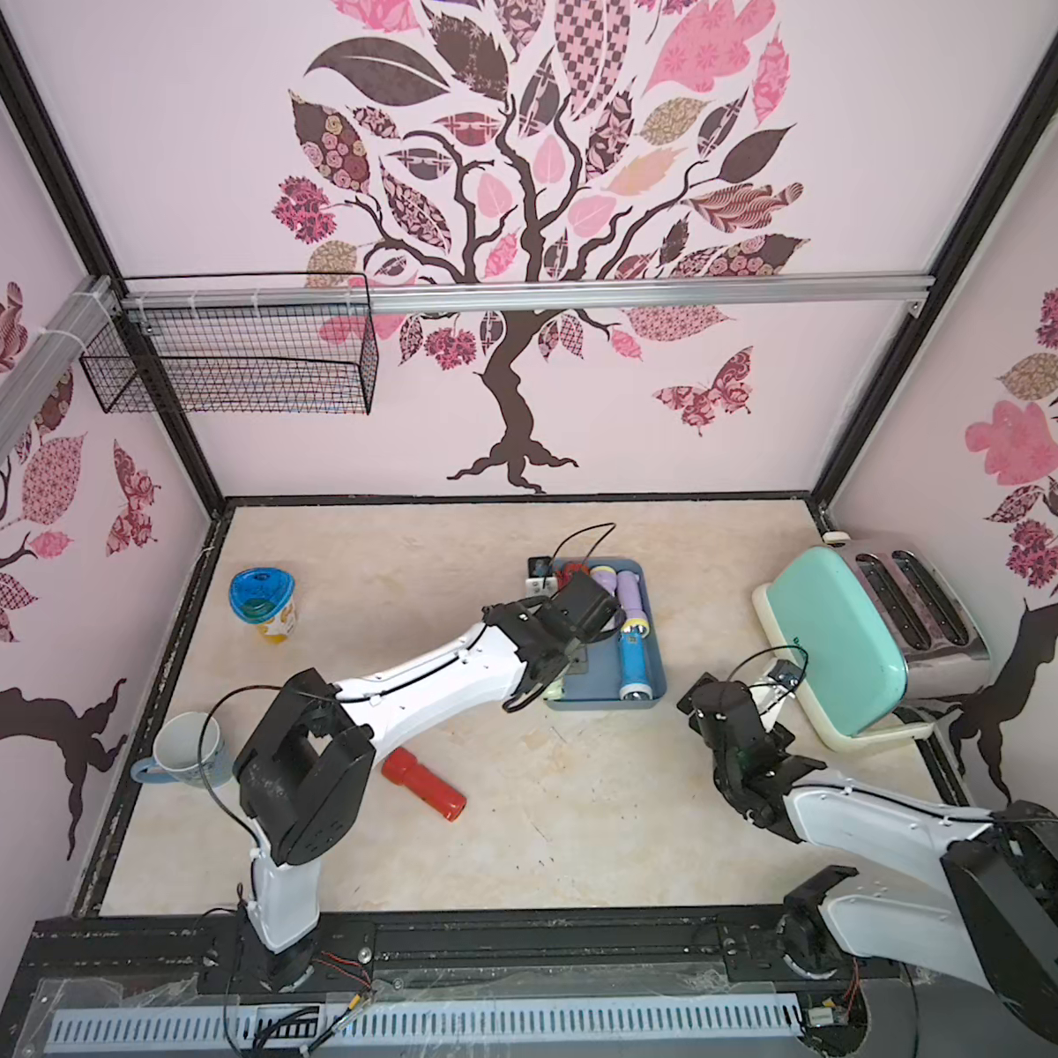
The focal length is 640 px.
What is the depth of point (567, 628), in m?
0.669
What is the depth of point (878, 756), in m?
0.907
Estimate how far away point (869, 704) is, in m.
0.814
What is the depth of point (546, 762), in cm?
90.8
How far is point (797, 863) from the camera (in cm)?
82.4
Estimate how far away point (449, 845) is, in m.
0.835
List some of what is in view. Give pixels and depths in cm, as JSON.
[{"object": "white slotted cable duct", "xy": [765, 1009], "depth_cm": 72.0}]
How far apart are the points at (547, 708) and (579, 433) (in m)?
0.521
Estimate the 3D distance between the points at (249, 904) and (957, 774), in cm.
97.5
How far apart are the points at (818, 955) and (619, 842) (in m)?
0.248
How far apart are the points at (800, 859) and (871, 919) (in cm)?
24.3
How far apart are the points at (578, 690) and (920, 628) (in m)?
0.457
